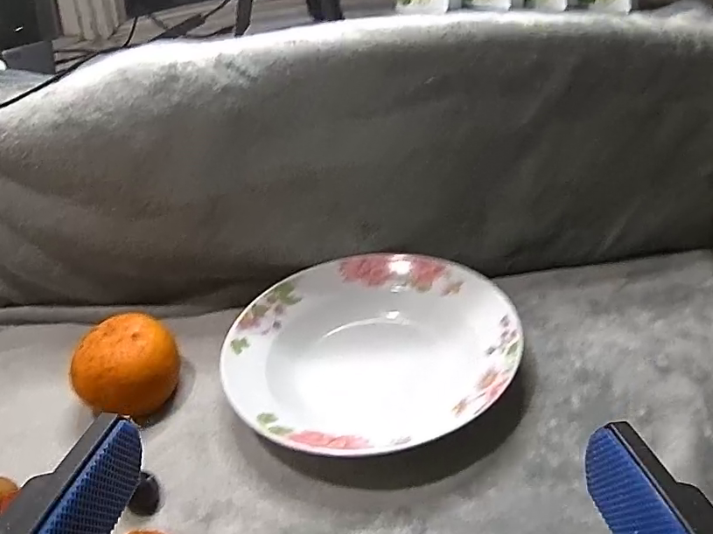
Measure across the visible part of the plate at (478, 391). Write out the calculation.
True span ≈ 18.1 cm
Edges: (225, 393), (518, 315)
Apparent span = √((518 - 225)² + (393 - 315)²) = 303 px
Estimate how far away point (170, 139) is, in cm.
33.7
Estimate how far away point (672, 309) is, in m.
0.343
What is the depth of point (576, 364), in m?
0.317
